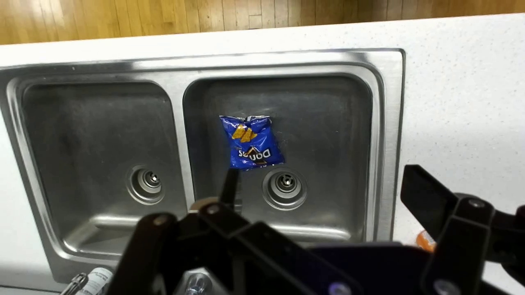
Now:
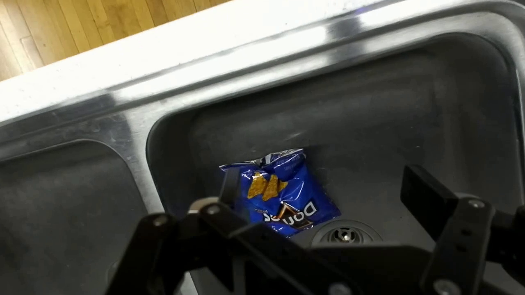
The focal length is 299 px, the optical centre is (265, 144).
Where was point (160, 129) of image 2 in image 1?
[193, 86]
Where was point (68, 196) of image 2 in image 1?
[115, 115]
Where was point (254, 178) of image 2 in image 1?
[238, 127]
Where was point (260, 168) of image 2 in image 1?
[243, 123]
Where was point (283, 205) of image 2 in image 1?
[251, 147]
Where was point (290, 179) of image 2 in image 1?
[258, 133]
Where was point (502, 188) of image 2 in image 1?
[364, 158]
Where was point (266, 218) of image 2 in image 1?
[240, 154]
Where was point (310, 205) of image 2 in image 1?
[267, 151]
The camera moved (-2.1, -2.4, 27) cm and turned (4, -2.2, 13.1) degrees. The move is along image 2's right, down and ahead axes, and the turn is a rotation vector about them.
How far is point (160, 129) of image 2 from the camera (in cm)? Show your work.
Same point in image 1: (193, 86)
Lens distortion: small
With the camera's turn undone = (193, 86) rotated by (-4, 2.2, -13.1) degrees = (197, 124)
Shift in x = 197 - 160 = 37 px
Pixels from centre = 197 - 265 = -68 px
Depth = (focal length * move right - pixels from centre * move ahead) / shift = (299 * (-2.1) - (-68) * 27) / 37 = (-627.9 - (-1836)) / 37 = 1208.1 / 37 = 32.7 cm
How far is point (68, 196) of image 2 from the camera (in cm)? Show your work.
Same point in image 1: (115, 115)
Lens distortion: small
With the camera's turn undone = (115, 115) rotated by (-4, 2.2, -13.1) degrees = (129, 169)
Shift in x = 129 - 68 = 61 px
Pixels from centre = 129 - 265 = -136 px
Depth = (focal length * move right - pixels from centre * move ahead) / shift = (299 * (-2.1) - (-136) * 27) / 61 = (-627.9 - (-3672)) / 61 = 3044.1 / 61 = 49.9 cm
